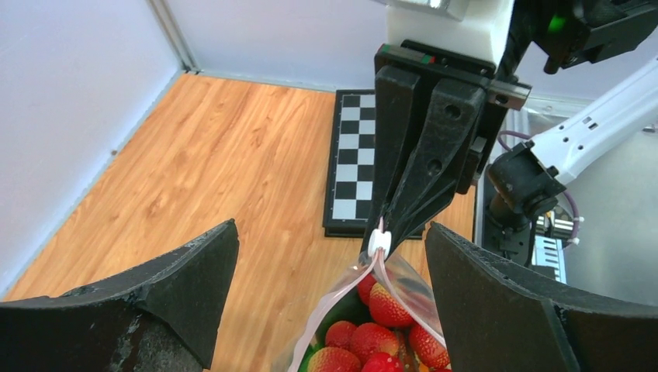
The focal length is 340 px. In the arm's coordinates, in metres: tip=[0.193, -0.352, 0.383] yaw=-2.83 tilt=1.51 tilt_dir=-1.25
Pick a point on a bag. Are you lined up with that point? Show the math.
Bag: at (357, 333)
Going straight down, the gripper lands at: (354, 324)
Gap right in the image ≈ 0.003 m
Gap up in the image ≈ -0.011 m
Image right, in the arm's axes = (cos(yaw), sin(yaw)) = (cos(-2.83), sin(-2.83)) = (-0.952, -0.307)
Image up, in the arm's axes = (-sin(yaw), cos(yaw)) = (0.307, -0.952)
Move = gap right × image right + gap up × image up = 0.003 × (-0.952, -0.307) + (-0.011) × (0.307, -0.952) = (-0.006, 0.010) m
New position = tip + move = (0.193, -0.352) + (-0.006, 0.010) = (0.187, -0.342) m
Length of the move = √((-0.006)² + 0.010²) = 0.012 m
Lined up (within 0.02 m)? 0.012 < 0.02, so yes
